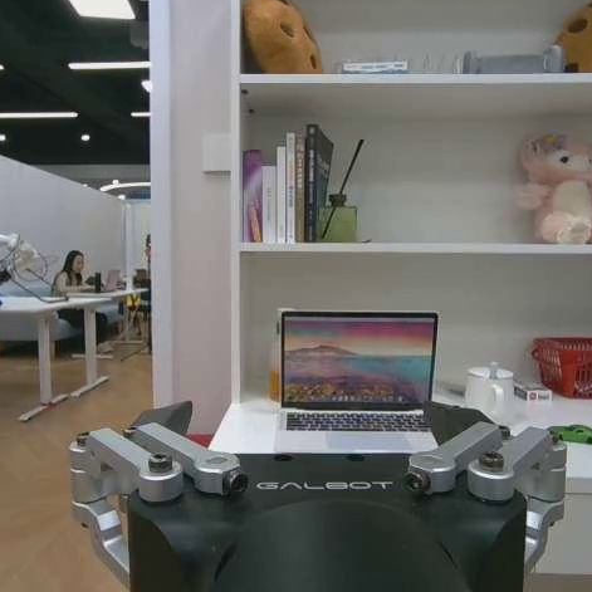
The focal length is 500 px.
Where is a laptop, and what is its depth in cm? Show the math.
Location: (355, 368)
Endpoints: (281, 380), (431, 383)
Span in the image = sqrt((431 - 281)**2 + (383 - 380)**2) = 150 px
Physical span ~ 29.3 cm
Depth = focal length * physical span / span in the image = 500 * 29.3 / 150 = 97.7 cm
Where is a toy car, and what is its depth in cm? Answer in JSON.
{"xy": [576, 434], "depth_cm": 84.0}
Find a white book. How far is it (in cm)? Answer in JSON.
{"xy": [269, 171], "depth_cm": 108.3}
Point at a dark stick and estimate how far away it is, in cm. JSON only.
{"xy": [361, 142], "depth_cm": 114.7}
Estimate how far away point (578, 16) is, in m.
1.132
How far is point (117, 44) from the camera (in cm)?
578.4
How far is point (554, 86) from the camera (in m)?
1.009
